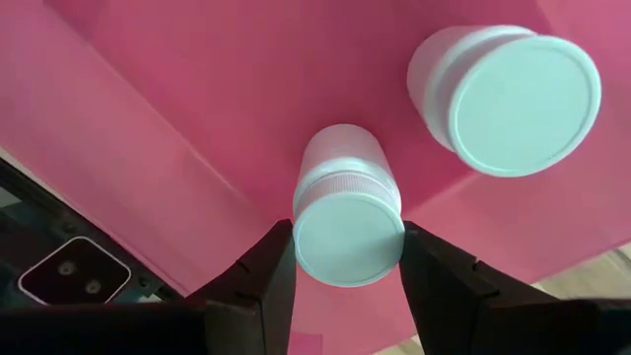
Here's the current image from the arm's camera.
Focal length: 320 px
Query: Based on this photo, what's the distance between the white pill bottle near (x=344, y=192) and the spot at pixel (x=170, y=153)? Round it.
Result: 12 cm.
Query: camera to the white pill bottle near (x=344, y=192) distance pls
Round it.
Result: 10 cm.
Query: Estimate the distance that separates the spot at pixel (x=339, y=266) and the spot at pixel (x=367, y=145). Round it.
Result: 5 cm.
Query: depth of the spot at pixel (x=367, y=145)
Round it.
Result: 13 cm.
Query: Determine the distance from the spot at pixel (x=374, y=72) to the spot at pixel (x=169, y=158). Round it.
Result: 12 cm.
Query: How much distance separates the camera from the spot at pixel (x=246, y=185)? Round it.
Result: 19 cm.
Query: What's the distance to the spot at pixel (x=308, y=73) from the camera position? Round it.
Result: 15 cm.
